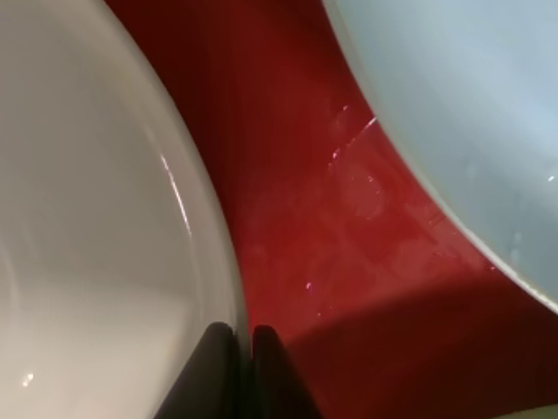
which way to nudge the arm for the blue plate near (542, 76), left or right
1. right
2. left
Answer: 1. right
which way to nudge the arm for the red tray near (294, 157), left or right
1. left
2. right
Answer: 2. right
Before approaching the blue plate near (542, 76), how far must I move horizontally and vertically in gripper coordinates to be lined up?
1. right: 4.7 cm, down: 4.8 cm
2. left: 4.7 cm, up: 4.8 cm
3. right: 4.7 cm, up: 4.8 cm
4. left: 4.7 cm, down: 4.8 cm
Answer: 3. right: 4.7 cm, up: 4.8 cm
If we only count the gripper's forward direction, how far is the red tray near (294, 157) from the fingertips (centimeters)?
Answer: 2.0 cm
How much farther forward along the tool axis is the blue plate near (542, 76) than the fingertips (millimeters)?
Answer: 8 mm
